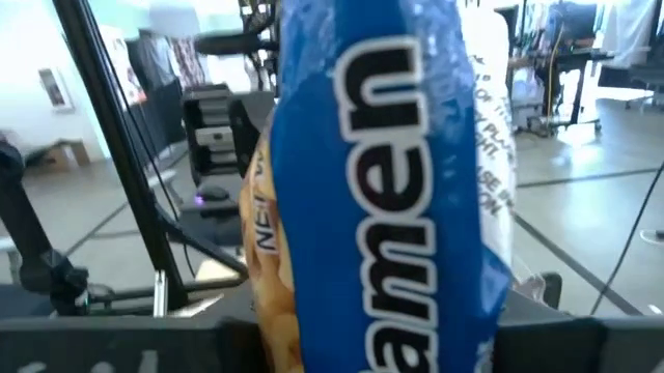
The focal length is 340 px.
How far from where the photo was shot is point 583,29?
430.2 centimetres

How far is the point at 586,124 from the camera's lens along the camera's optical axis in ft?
14.698

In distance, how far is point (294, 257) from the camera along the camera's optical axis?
0.203 ft

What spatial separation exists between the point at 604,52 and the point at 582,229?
11.113 feet

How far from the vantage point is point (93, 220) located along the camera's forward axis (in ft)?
11.099

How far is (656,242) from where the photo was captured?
2124 mm

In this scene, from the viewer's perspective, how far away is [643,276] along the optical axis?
1873 mm

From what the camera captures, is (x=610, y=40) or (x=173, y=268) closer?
(x=173, y=268)

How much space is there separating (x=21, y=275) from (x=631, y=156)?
15.480ft

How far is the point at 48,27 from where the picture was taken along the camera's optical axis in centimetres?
433.5

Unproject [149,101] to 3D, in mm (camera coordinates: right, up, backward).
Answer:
(-2462, 1212, -4593)

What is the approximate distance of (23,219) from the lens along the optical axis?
66.1 centimetres

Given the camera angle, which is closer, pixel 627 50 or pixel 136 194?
pixel 136 194

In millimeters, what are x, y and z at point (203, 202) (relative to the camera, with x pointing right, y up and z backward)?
(-428, -47, -1149)

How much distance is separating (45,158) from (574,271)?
6.291 metres

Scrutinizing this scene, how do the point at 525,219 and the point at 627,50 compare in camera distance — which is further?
the point at 627,50

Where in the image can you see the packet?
[394, 207]

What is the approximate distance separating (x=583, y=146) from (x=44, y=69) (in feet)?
22.617
